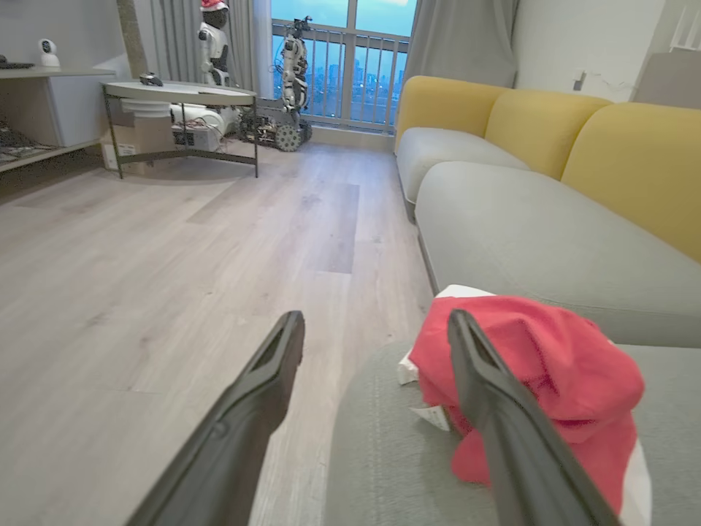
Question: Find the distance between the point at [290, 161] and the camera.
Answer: about 278.2cm

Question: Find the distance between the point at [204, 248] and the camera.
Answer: about 140.8cm

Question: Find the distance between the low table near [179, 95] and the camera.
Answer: about 189.6cm

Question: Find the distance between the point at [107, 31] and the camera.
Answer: about 248.7cm

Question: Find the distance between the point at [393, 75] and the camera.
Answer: about 349.8cm

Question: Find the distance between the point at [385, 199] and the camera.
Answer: about 214.7cm

